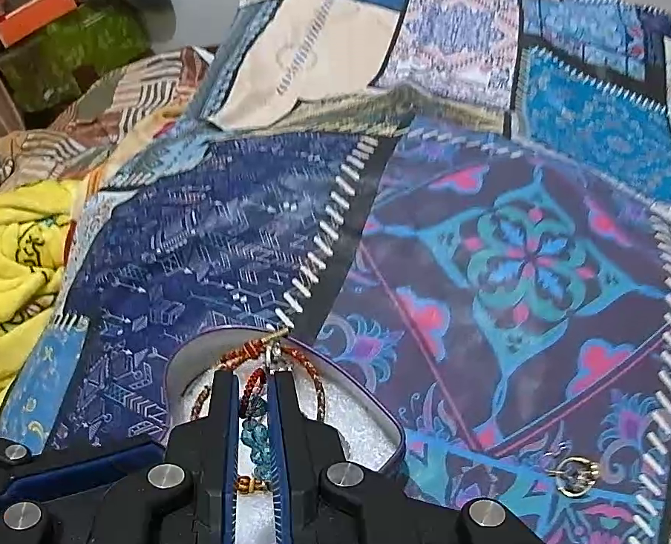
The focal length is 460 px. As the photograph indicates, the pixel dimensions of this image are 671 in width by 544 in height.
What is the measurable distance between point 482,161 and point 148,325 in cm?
22.0

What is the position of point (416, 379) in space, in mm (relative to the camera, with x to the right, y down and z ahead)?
(38, 48, 204)

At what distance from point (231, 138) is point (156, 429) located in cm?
24.1

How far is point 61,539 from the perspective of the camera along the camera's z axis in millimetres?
56

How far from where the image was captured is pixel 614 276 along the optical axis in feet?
0.686

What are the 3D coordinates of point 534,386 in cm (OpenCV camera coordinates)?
(9.3, 5.1, 19.3)

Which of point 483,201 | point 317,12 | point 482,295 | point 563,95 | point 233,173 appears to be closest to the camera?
point 482,295

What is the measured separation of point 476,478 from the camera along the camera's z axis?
174 mm

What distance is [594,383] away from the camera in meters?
0.187

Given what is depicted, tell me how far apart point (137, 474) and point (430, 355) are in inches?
6.32

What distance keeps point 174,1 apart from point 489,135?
1592 millimetres

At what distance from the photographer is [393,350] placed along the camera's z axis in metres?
0.214

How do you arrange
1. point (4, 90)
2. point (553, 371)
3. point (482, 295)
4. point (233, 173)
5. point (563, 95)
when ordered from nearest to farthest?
point (553, 371), point (482, 295), point (233, 173), point (563, 95), point (4, 90)

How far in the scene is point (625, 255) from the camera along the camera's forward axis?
8.58 inches

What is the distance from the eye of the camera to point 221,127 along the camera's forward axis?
0.466 meters

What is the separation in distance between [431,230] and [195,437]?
18.4 centimetres

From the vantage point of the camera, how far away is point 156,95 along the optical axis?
891mm

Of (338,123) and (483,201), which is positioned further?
(338,123)

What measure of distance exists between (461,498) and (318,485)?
0.392ft

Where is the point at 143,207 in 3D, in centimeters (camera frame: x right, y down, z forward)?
(-13.7, -4.7, 30.9)

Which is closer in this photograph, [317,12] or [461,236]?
[461,236]

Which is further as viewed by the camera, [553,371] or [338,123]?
[338,123]

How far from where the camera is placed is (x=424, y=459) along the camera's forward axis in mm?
180
